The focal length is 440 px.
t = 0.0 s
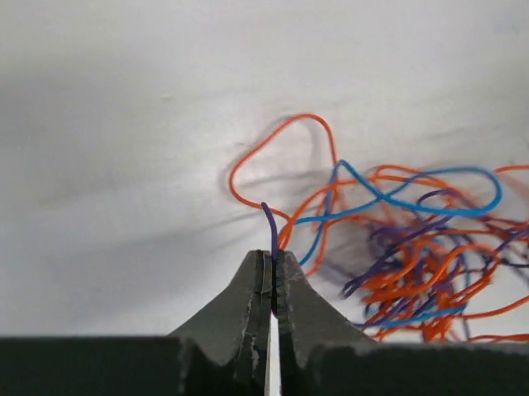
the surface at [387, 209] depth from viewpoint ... 21 centimetres
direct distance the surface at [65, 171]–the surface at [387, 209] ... 14 centimetres
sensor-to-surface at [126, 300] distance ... 18 centimetres
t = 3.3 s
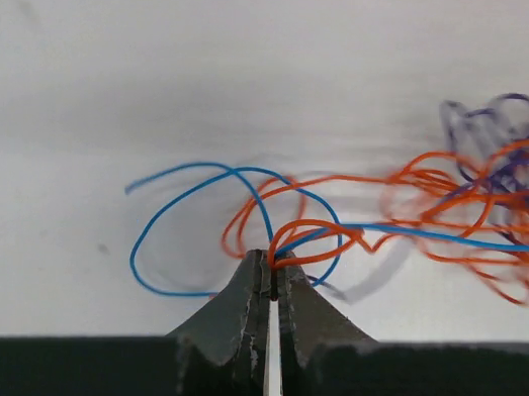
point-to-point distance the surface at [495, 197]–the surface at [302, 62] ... 11 centimetres
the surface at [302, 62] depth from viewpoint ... 20 centimetres
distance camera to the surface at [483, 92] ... 20 centimetres
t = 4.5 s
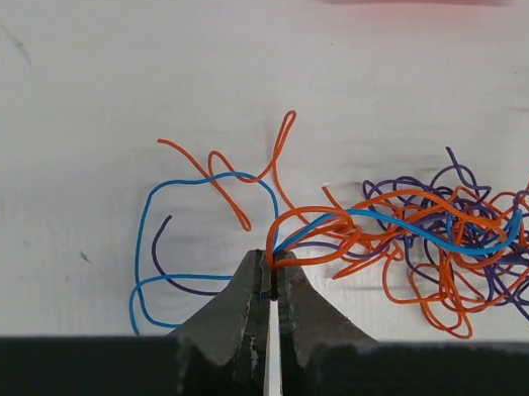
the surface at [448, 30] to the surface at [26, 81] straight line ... 24 centimetres
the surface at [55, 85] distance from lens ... 24 centimetres
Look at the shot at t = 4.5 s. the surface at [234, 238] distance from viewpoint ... 24 centimetres
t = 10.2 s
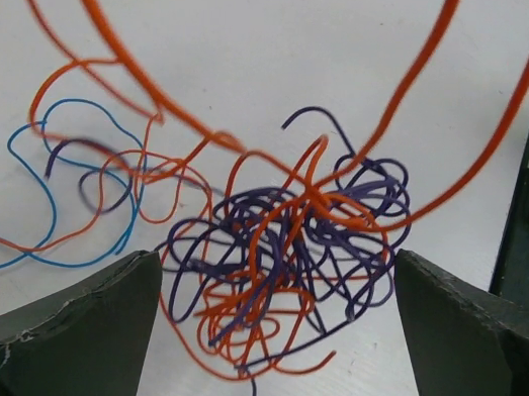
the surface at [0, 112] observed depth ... 30 centimetres
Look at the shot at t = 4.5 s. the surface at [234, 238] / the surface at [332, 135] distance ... 8 centimetres
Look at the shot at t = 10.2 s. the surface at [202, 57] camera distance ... 36 centimetres
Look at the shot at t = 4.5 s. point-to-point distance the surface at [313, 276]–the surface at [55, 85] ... 17 centimetres
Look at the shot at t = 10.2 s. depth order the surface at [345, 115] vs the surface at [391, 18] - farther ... the surface at [391, 18]
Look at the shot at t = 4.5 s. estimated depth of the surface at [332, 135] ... 25 centimetres
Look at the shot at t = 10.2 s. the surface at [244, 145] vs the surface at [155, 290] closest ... the surface at [155, 290]
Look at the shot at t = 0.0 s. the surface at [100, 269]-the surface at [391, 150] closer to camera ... the surface at [100, 269]
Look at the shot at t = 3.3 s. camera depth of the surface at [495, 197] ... 20 centimetres
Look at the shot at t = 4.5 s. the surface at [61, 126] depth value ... 23 centimetres
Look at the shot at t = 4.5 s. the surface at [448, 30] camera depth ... 26 centimetres
